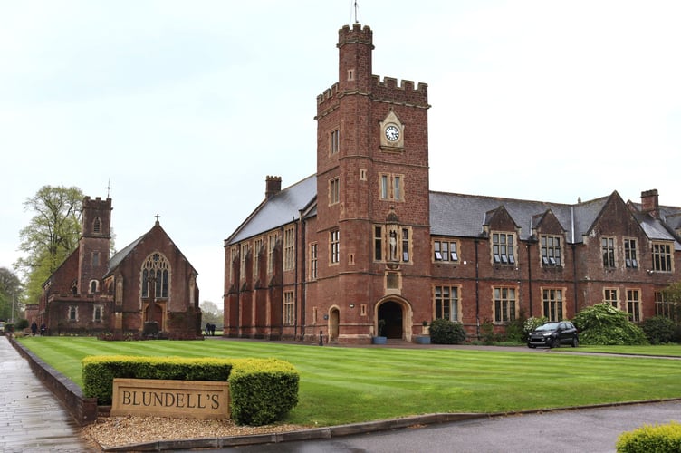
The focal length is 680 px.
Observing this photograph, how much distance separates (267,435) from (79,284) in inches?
2848

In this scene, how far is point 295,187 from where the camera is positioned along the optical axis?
65.1 m

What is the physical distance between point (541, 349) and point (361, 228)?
13.9 metres

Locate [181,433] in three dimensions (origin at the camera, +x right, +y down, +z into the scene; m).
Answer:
(-2.92, 3.81, 12.55)

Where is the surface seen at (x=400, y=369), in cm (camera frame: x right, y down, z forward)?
(193, 457, 2184)

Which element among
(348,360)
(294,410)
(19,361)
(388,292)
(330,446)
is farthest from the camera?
(388,292)

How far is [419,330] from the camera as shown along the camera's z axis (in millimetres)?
46438

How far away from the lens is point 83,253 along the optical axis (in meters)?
78.8

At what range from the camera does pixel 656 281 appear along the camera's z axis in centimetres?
5597

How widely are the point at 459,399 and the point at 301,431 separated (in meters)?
4.53

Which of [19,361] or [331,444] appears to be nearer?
[331,444]

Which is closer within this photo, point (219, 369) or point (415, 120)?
point (219, 369)

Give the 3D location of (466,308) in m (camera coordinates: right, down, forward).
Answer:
(9.25, 6.00, 49.94)

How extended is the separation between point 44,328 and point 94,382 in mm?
59266

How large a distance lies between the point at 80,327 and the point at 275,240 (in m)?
26.0

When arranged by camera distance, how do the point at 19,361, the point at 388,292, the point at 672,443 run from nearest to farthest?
1. the point at 672,443
2. the point at 19,361
3. the point at 388,292

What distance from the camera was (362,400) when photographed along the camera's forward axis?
1501cm

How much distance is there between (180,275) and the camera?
72.1m

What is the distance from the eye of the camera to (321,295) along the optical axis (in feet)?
157

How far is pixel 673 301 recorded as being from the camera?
54062mm

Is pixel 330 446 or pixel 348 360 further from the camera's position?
pixel 348 360

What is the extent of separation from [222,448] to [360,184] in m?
34.1

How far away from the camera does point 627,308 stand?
177 feet
